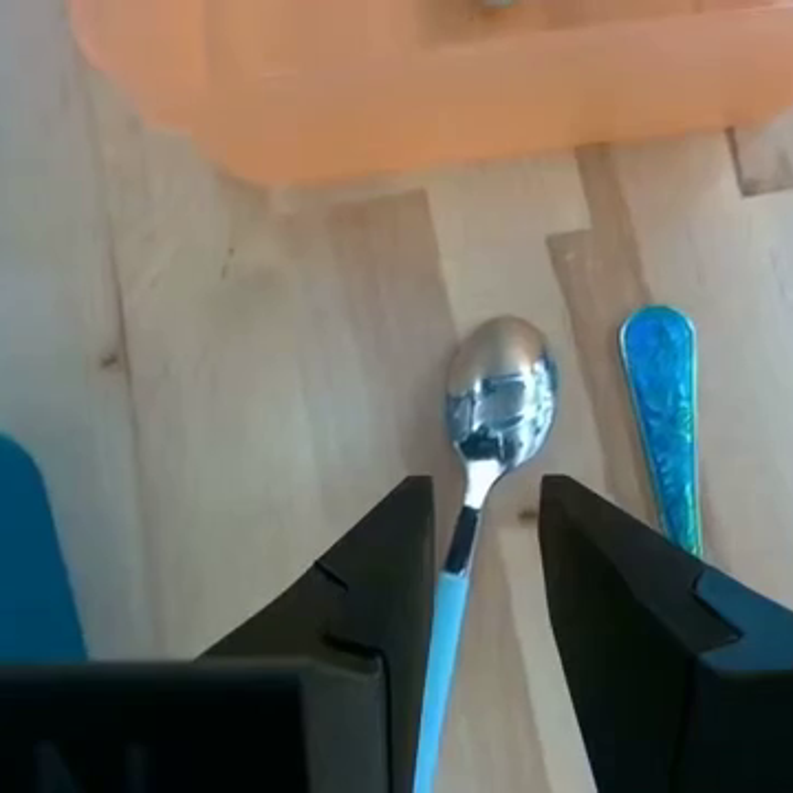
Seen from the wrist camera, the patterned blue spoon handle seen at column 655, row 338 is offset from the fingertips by 4.9cm to the right.
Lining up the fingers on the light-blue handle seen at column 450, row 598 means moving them 0.7cm to the left and 5.8cm down.
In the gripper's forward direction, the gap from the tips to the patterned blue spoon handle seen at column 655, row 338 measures 9.1cm.
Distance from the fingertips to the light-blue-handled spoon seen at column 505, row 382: 8.5cm.
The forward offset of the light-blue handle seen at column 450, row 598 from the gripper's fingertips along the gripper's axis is 5.7cm.
